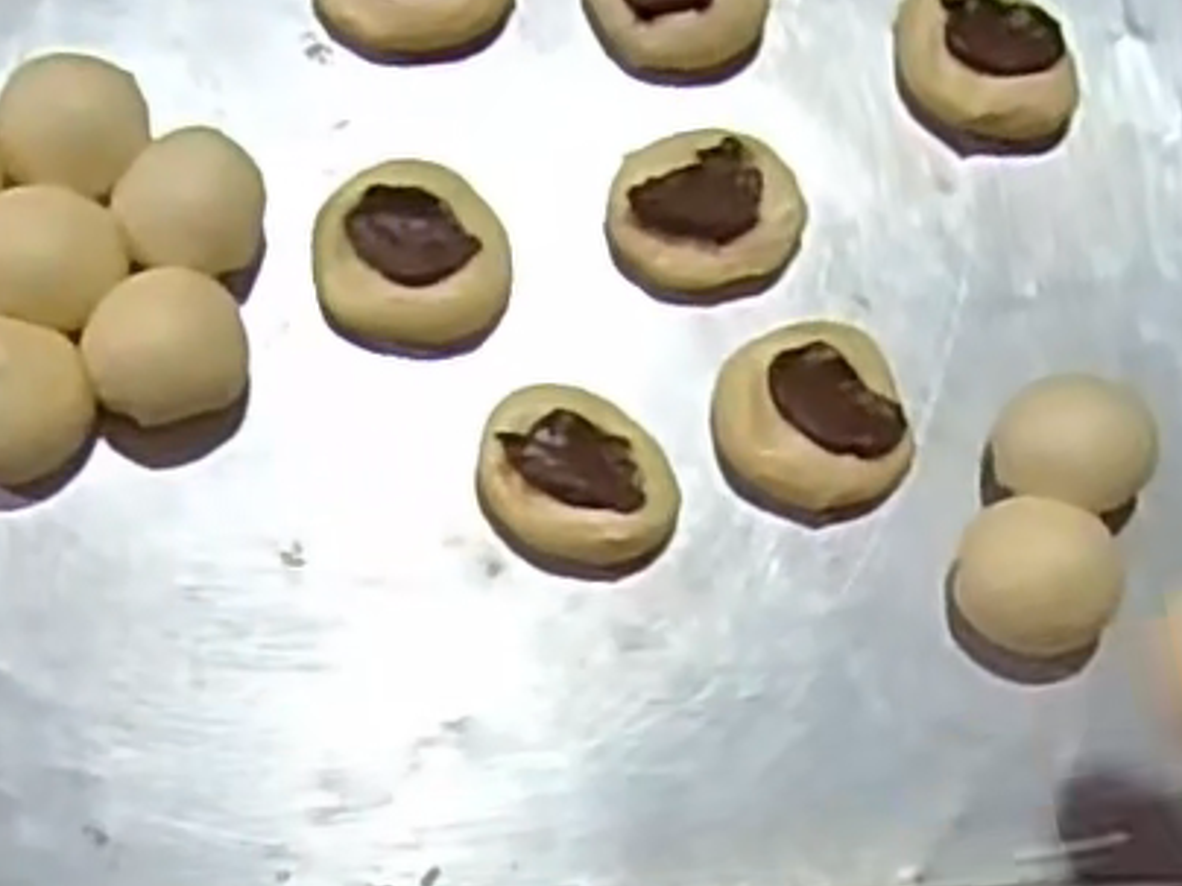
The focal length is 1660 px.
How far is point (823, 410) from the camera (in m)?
0.455
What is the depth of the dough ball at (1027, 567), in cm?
44.8
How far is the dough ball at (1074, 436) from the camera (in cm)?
45.7
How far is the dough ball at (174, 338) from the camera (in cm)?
44.9
